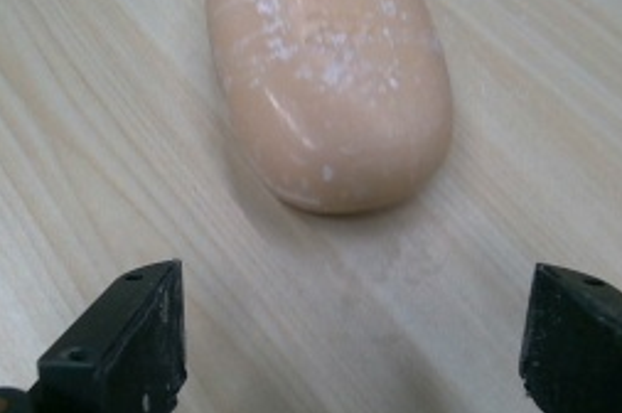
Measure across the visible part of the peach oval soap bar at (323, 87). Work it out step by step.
Real size ≈ 5.6 cm
Endpoints: (220, 87), (448, 87)
Size in the image = 448 − 220 = 228 px
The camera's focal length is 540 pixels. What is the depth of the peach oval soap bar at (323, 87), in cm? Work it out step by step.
Distance from the camera = focal length × real size ÷ size in the image = 540 × 5.6 ÷ 228 = 13.3 cm
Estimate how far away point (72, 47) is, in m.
0.154
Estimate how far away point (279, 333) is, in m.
0.132
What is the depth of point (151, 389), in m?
0.078
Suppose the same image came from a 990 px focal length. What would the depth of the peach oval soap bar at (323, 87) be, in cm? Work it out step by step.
Distance from the camera = focal length × real size ÷ size in the image = 990 × 5.6 ÷ 228 = 24.3 cm
